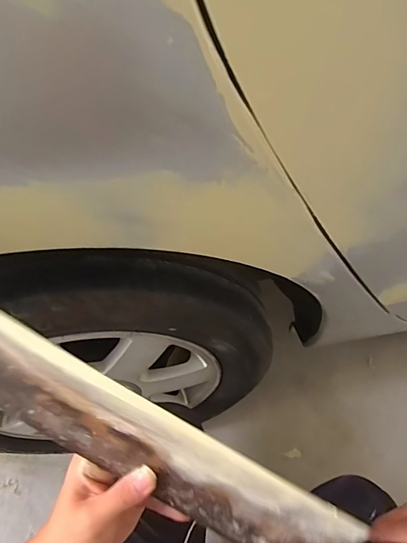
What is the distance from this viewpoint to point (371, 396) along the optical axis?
96.2 cm

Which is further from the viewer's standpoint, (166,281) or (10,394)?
(166,281)

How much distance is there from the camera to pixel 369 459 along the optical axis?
2.952ft

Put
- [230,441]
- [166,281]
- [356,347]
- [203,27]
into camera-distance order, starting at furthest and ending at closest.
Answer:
[356,347] → [230,441] → [166,281] → [203,27]

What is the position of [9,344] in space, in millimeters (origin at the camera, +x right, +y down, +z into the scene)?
(-132, 52, 290)

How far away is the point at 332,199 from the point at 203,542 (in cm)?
52.1

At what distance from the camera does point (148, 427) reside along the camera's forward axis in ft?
0.93

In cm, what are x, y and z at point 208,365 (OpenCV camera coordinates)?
(0.9, 15.4, 66.7)

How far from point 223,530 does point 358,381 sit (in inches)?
29.66

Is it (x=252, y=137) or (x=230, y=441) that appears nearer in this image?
(x=252, y=137)

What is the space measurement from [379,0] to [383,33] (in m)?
0.02

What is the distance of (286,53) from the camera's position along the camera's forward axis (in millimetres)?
280

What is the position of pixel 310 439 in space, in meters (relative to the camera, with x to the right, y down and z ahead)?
(0.236, 0.375, 0.906)

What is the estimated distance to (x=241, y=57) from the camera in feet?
0.90

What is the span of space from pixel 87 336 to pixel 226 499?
0.30 m

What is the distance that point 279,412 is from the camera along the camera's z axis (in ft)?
3.01

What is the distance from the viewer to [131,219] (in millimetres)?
351

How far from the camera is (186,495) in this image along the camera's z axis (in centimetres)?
30.4

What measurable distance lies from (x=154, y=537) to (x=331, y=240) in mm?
425

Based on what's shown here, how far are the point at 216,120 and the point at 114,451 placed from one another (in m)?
0.24

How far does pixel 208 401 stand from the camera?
781 millimetres

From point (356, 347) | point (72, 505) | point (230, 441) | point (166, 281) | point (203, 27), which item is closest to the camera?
point (203, 27)

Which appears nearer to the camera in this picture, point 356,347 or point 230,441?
point 230,441
